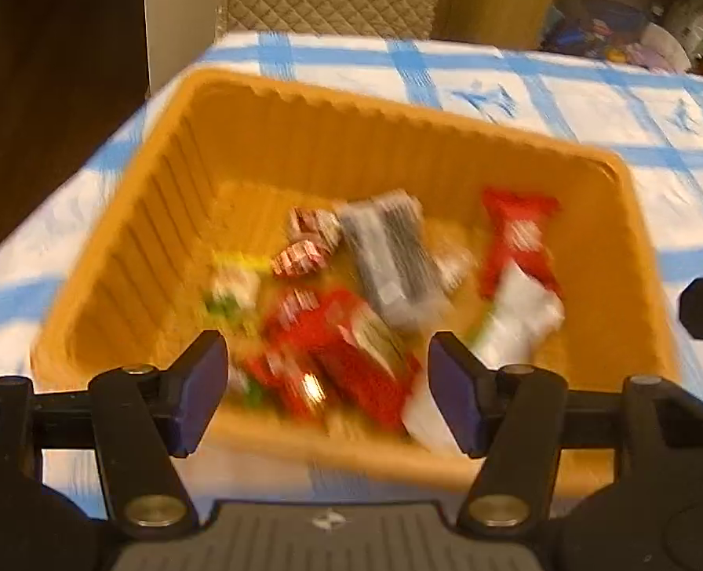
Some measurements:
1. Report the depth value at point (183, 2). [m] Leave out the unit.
1.19
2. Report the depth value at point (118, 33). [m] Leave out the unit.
1.70
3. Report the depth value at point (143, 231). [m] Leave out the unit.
0.26
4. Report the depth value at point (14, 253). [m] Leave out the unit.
0.30
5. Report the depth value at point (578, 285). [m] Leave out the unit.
0.33
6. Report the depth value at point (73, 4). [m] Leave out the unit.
1.79
